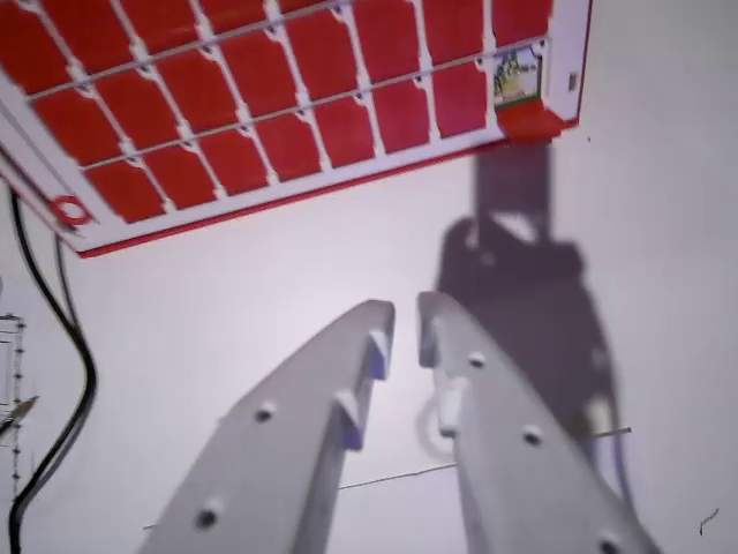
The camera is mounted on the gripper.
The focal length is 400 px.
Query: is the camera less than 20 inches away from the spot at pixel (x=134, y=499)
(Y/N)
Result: Y
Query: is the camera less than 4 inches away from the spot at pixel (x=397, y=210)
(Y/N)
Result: N
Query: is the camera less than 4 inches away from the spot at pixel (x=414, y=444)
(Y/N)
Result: N
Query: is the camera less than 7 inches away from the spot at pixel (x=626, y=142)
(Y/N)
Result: N
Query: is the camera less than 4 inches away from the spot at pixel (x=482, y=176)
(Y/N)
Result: N
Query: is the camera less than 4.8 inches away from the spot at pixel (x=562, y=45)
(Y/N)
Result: N
